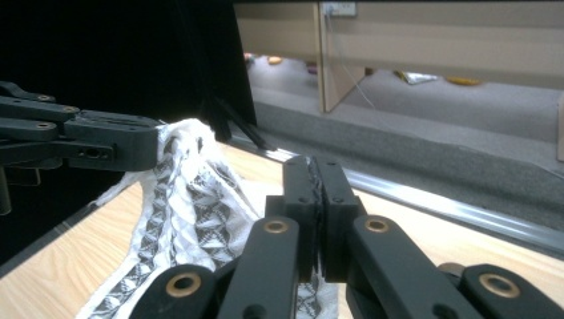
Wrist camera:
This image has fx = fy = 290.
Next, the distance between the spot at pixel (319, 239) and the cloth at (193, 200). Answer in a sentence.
The cloth at (193, 200) lies at a distance from the spot at pixel (319, 239) of about 7 cm.
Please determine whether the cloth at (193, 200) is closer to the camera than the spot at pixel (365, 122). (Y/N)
Y
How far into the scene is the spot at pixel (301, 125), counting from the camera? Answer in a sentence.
In this image, the depth of the spot at pixel (301, 125) is roughly 173 cm.
